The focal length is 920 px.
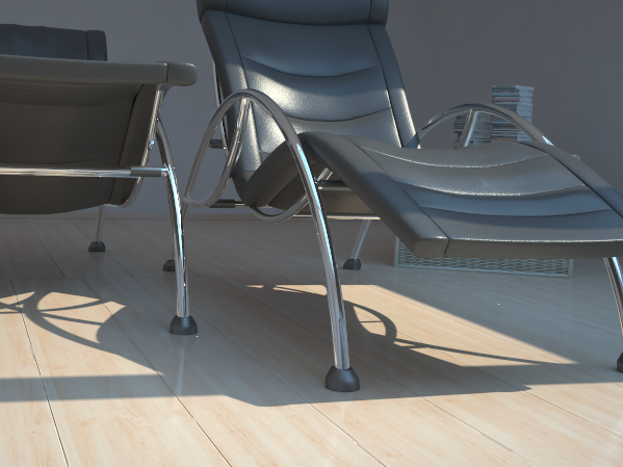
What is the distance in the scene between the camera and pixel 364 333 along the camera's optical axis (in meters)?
2.57

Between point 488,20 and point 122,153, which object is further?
point 488,20

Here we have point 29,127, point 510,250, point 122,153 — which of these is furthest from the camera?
point 122,153

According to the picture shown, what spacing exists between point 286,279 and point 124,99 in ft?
3.78

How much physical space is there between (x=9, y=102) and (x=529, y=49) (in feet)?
11.4

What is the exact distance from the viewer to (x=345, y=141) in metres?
2.21

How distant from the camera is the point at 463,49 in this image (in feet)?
19.2

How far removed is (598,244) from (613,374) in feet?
1.33

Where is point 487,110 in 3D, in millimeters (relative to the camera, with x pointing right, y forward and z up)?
(542, 2852, 379)

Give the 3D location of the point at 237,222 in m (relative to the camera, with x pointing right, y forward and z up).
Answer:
(-0.46, 5.77, 0.07)

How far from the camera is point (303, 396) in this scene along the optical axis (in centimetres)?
191

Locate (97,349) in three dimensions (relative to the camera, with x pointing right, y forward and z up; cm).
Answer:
(-52, 223, -28)

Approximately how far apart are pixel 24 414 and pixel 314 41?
2.03 metres

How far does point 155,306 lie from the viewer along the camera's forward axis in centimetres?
283

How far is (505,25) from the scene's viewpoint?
5.39 metres

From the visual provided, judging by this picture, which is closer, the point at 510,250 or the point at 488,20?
the point at 510,250

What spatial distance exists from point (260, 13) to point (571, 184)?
1523 mm

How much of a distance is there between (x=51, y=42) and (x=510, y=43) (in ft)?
9.16

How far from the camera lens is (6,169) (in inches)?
98.0

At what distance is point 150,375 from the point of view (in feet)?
6.61

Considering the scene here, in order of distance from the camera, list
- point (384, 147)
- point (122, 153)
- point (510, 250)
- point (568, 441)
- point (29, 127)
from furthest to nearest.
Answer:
point (122, 153), point (29, 127), point (384, 147), point (510, 250), point (568, 441)

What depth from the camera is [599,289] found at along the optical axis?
11.8 feet

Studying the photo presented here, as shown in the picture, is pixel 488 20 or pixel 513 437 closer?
pixel 513 437
